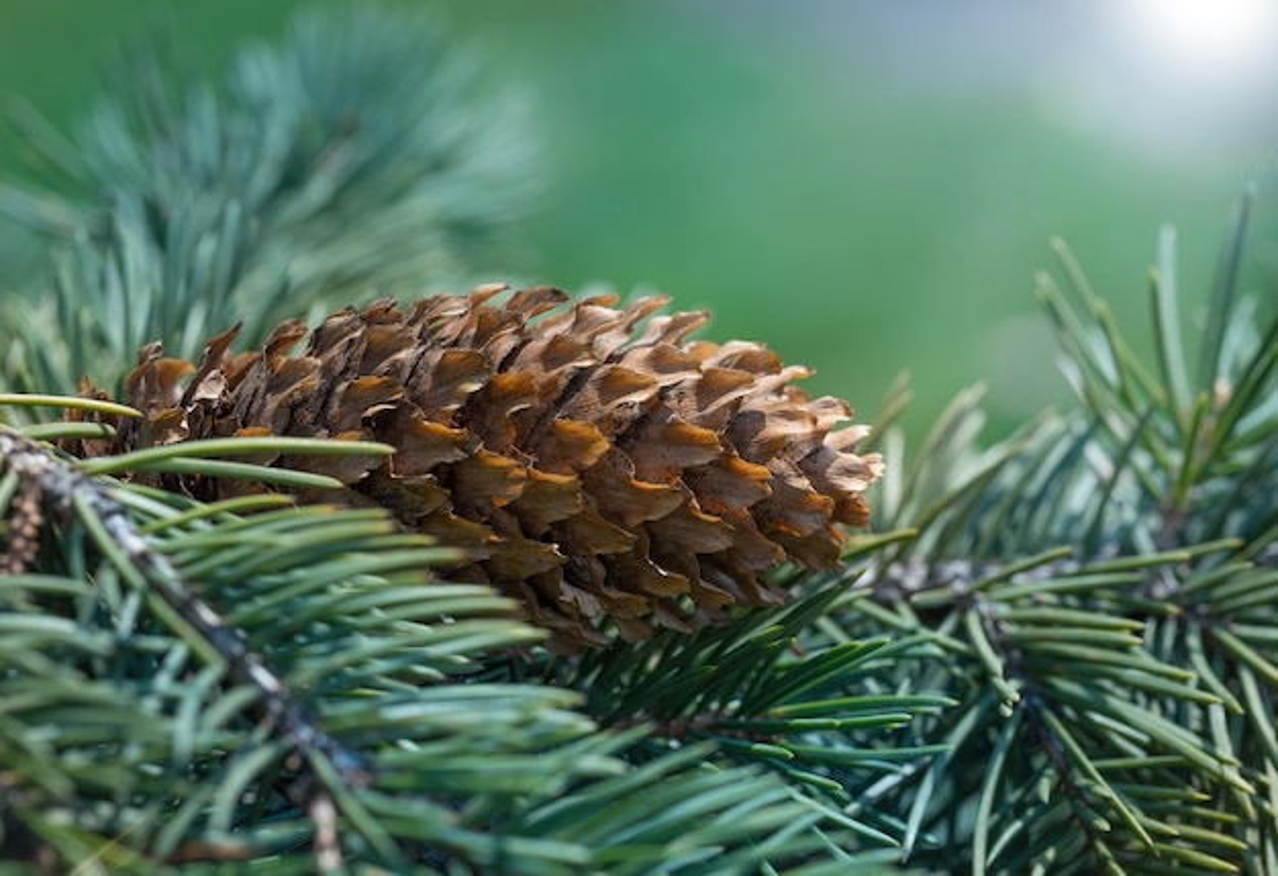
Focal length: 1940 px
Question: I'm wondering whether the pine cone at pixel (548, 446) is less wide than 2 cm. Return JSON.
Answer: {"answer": false}

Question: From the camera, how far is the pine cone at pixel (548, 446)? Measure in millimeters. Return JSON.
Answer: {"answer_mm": 220}

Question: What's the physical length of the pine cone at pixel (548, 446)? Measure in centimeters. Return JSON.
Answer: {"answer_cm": 8.5}

